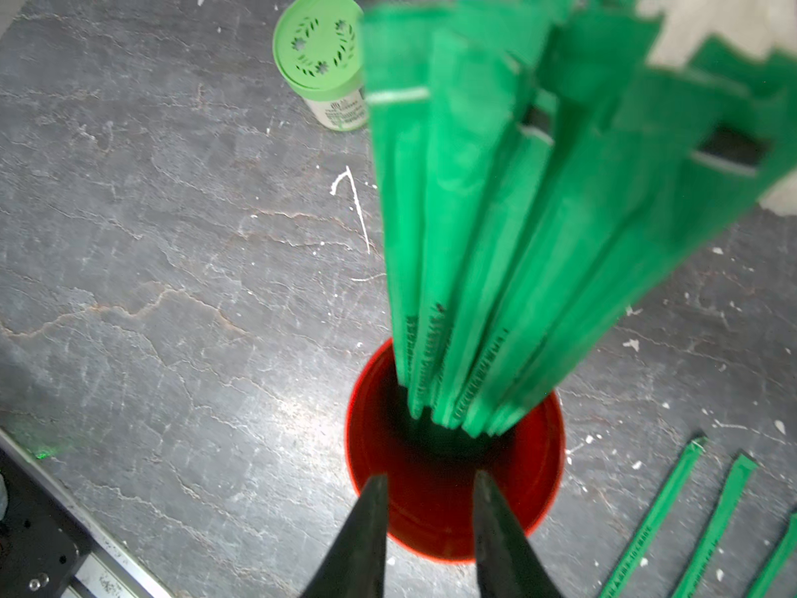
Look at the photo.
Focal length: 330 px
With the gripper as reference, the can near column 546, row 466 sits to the right.
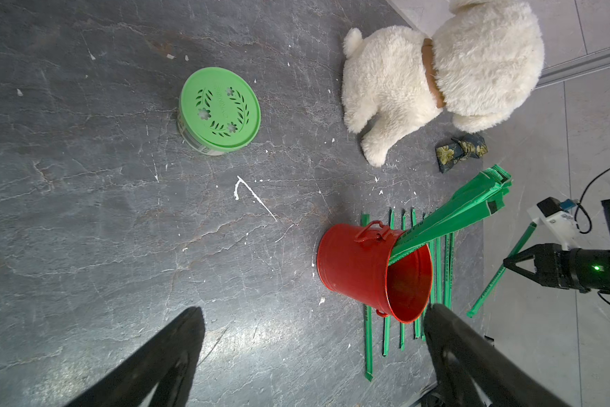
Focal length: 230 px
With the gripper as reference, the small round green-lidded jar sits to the left.
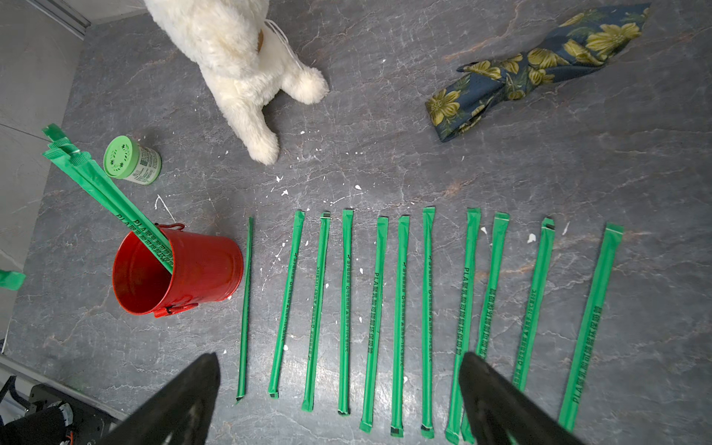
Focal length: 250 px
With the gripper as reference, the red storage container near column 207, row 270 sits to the left.
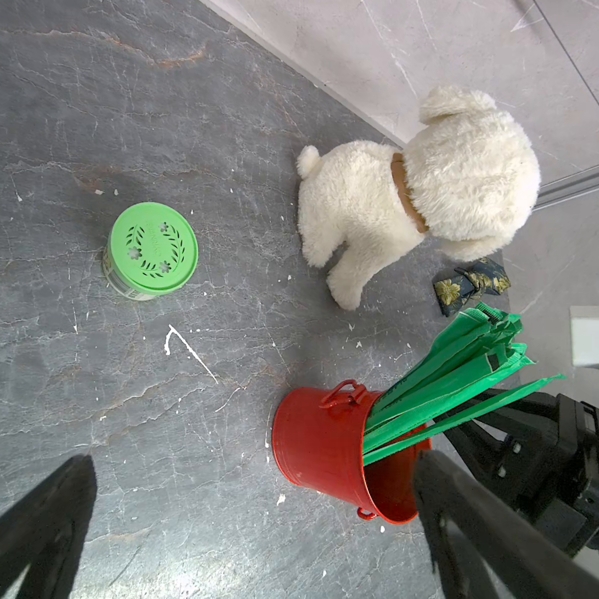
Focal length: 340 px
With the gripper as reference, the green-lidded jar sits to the left.
